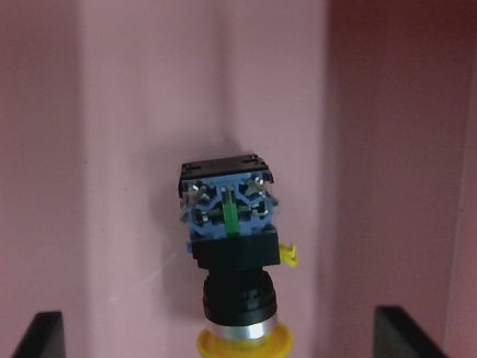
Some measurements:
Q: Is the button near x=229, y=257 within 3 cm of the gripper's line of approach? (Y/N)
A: Y
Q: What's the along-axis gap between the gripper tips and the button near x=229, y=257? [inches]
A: 1 in
